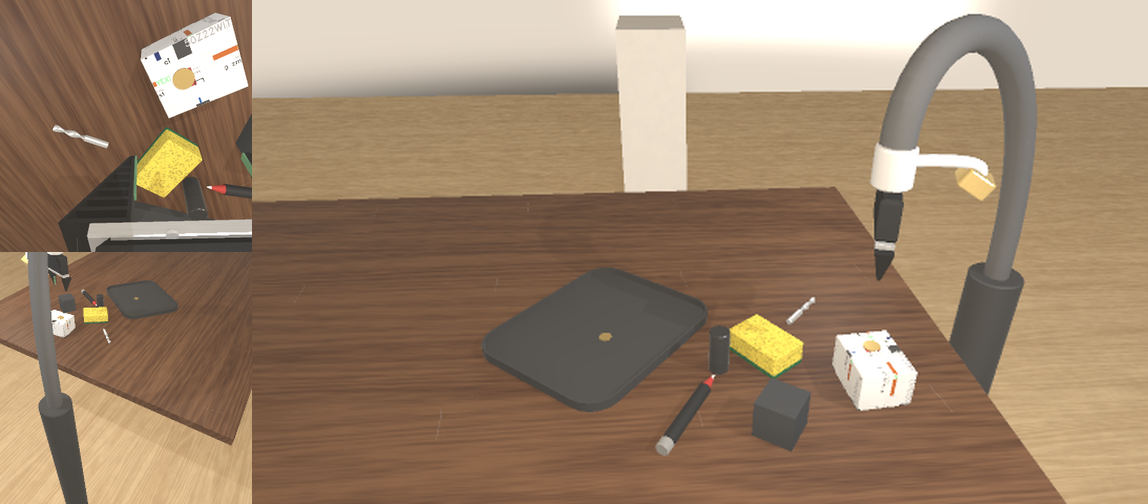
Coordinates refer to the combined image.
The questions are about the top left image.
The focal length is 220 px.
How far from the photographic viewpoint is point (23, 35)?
27.0 cm

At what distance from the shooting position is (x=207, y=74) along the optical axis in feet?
0.718

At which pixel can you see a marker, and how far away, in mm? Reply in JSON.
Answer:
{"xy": [236, 191], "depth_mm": 350}

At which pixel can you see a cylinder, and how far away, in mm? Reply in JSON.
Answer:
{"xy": [194, 199], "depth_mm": 321}

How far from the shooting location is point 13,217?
0.449 meters

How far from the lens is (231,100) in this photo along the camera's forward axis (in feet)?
0.946

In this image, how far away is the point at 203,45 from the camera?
0.205 m

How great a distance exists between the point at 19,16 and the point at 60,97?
0.340ft

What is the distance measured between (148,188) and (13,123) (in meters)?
0.218

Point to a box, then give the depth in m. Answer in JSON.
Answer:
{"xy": [202, 57], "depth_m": 0.211}

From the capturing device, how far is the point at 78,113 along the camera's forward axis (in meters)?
0.318

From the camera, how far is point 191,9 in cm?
23.9

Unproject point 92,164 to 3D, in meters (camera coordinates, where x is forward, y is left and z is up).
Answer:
(0.364, 0.053, -0.061)

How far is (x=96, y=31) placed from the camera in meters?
0.260

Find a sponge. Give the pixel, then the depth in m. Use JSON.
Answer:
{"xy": [166, 162], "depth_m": 0.304}

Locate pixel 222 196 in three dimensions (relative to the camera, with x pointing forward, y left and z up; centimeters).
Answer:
(38.0, -16.9, -12.4)

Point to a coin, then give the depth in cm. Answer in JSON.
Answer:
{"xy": [183, 78], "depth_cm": 22.1}
